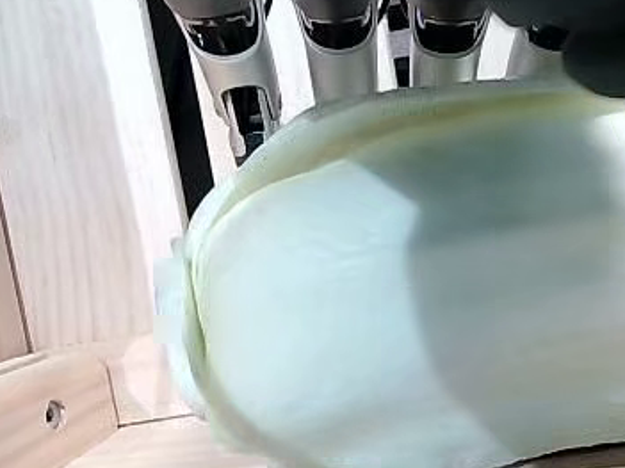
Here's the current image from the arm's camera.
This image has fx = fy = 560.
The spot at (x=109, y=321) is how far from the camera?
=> about 26cm
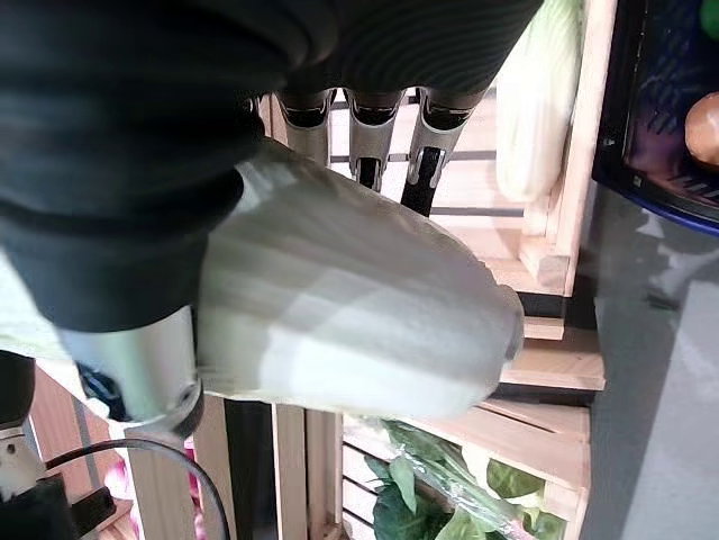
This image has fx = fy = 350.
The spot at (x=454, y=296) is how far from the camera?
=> about 10cm
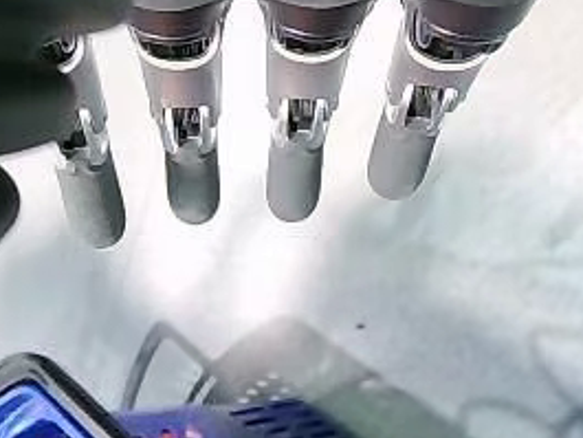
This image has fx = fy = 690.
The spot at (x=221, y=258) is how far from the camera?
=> about 80cm
